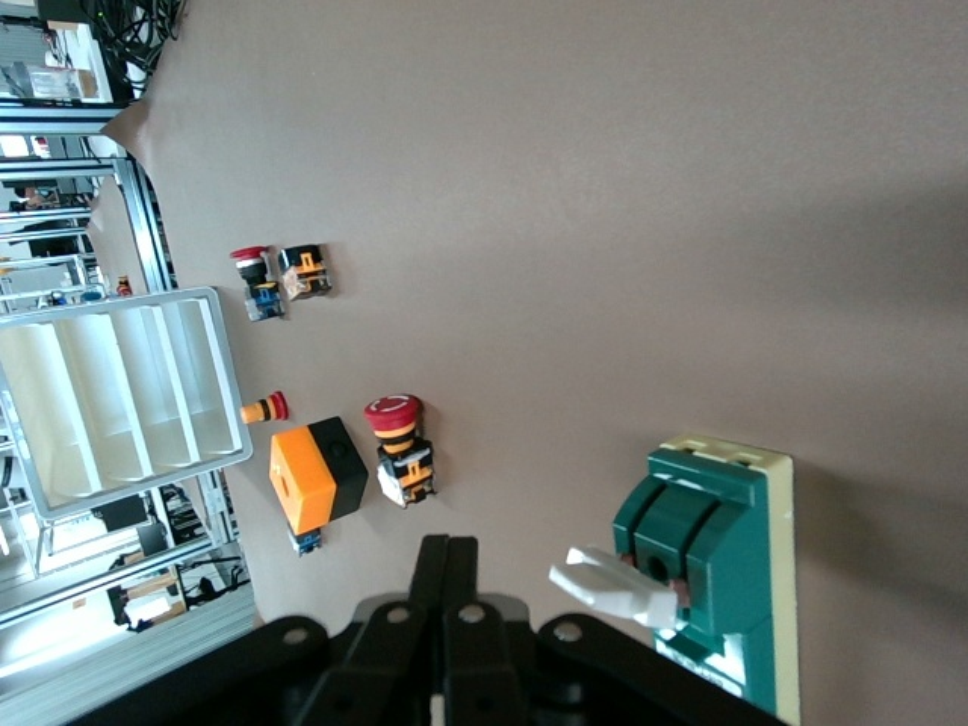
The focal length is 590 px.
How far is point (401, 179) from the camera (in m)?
0.36
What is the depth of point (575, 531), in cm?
30.5
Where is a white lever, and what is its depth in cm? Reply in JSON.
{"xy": [613, 592], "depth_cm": 17.6}
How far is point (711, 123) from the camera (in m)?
0.19
